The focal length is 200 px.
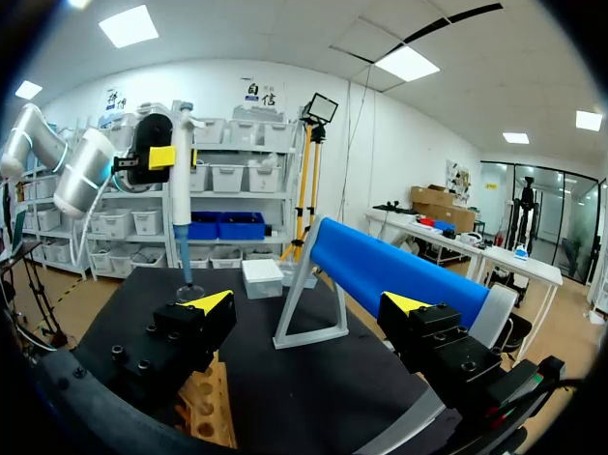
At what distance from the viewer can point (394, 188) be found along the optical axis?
2.90 m

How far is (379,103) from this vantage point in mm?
2507

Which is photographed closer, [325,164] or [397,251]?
[397,251]

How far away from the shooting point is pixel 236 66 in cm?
179.5

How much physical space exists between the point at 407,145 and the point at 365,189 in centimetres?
115.2

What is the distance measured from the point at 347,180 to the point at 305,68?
64.50 inches

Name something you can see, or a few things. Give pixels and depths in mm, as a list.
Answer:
- small white box (262, 277): 532 mm

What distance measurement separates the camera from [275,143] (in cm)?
172.2

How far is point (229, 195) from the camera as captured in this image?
165.7 centimetres

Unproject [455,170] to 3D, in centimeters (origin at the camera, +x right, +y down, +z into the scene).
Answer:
(323.1, -120.2, 334.1)

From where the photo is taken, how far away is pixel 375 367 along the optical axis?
0.30 metres

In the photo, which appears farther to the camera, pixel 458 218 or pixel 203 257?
pixel 458 218

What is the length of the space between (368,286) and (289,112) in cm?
244.6

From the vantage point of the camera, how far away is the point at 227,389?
0.24m

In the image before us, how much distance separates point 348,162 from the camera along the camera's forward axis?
2548 mm

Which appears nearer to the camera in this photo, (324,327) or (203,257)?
(324,327)

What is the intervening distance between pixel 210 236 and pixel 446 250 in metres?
3.21

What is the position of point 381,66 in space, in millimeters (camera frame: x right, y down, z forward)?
(914, -1927, 1737)
